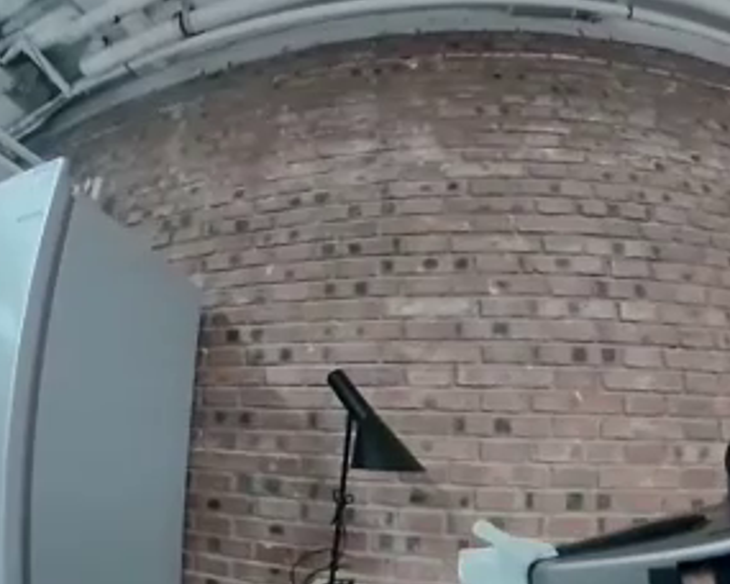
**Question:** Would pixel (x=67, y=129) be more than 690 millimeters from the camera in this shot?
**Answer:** yes

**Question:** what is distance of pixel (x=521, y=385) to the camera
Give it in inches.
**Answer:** ~36.7 inches

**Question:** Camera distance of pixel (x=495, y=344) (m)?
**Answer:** ~0.978 meters

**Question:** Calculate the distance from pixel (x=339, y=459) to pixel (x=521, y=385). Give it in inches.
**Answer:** ~19.2 inches

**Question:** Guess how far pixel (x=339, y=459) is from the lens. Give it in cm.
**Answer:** ~89.5 centimeters

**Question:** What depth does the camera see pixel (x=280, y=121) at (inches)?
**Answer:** ~53.5 inches

